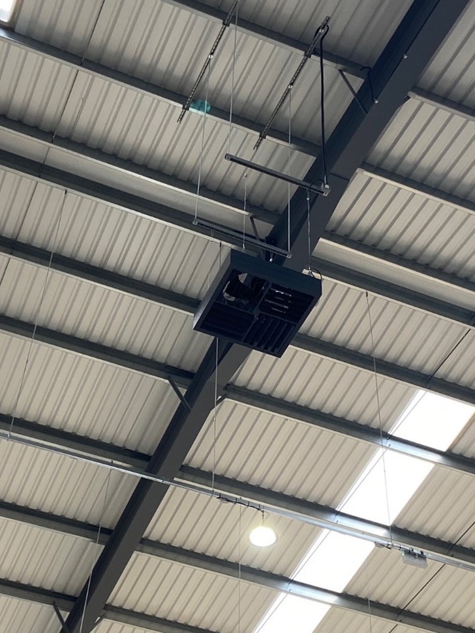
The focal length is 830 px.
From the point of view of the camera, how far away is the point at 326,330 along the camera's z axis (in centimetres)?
1428

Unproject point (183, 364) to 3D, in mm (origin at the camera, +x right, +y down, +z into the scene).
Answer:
(-945, 832, 14453)

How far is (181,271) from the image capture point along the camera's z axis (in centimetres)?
1350

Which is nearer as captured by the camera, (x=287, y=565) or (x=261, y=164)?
(x=261, y=164)

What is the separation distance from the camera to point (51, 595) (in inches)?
645

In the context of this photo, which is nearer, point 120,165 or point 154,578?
point 120,165

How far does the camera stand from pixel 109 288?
1335 cm

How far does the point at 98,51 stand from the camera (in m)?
11.5

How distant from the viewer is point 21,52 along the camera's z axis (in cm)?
1138

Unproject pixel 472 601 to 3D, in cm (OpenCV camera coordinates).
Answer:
(488, 591, 1730)

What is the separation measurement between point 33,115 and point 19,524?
7.75 meters

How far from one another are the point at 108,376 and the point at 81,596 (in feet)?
16.1

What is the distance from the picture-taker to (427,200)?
1291 cm

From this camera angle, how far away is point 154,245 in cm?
1318

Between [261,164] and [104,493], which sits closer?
[261,164]

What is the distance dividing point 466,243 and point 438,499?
536 cm

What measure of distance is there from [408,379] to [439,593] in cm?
533

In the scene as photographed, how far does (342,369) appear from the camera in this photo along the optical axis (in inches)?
574

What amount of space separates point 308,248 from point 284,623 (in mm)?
8915

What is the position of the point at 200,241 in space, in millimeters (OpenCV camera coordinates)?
(-583, -1192, 13180)

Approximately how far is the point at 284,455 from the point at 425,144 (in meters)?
6.23
